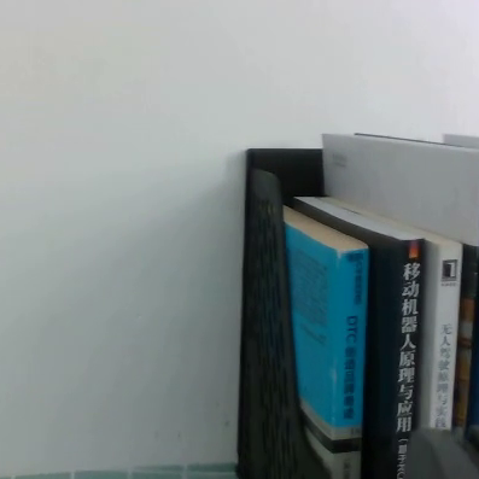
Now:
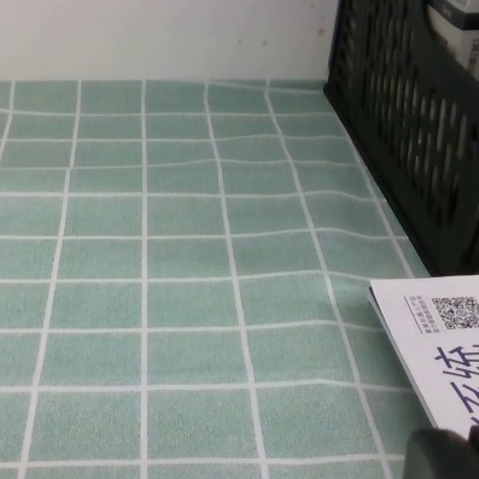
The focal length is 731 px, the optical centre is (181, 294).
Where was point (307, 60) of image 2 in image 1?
[218, 446]
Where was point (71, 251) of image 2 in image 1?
out of view
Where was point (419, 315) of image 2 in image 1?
out of view
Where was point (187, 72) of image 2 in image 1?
[112, 462]
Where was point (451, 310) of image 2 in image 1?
out of view
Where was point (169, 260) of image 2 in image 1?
out of view
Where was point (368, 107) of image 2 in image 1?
out of view
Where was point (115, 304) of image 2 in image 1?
out of view
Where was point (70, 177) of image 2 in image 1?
out of view
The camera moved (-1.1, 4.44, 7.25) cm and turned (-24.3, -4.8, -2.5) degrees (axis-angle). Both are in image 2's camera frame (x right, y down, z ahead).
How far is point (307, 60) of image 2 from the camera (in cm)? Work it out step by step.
In image 1: (218, 446)
Lens distortion: small
With the camera's turn undone = (218, 446) rotated by (24.3, 4.8, 2.5) degrees = (281, 134)
Shift in y = 134 - 60 = 74 px
Pixels from centre = 134 - 294 = -160 px
Depth = (focal length * move down - pixels from centre * move ahead) / shift = (731 * 4.44 - (-160) * 7.25) / 74 = (3245.64 - (-1160)) / 74 = 4405.64 / 74 = 59.5 cm
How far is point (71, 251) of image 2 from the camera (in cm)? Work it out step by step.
In image 1: out of view, so can't triangulate
Depth by eye ~ 42.7 cm
